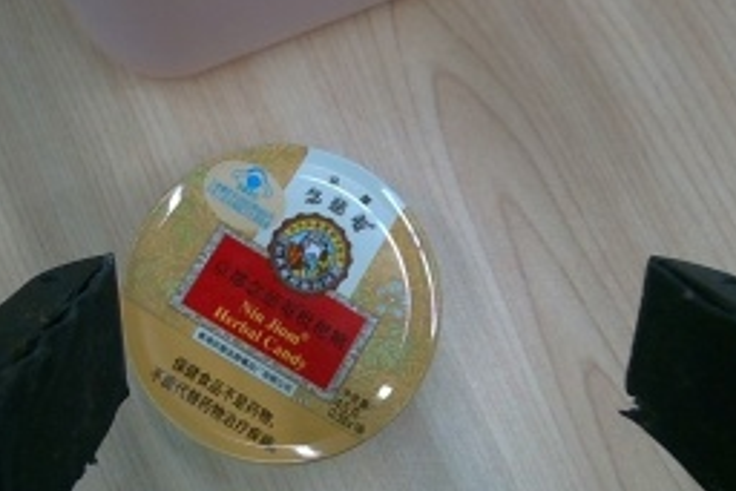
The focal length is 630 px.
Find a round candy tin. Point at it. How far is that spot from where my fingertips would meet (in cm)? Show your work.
Where the fingertips would meet: pixel (370, 282), depth: about 11.2 cm
Round candy tin: pixel (283, 300), depth: about 13.6 cm
Forward = object depth - fingertip depth = 13.6 - 11.2 = 2.4 cm
Right of the fingertips: about -1.7 cm
Down from the fingertips: about 0.5 cm
Distance = sqrt(forward^2 + right^2 + down^2) = sqrt(2.4^2 + (-1.7)^2 + 0.5^2) = 3.0 cm
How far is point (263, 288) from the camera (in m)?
0.136
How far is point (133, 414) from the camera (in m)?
0.151
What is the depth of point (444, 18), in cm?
17.3
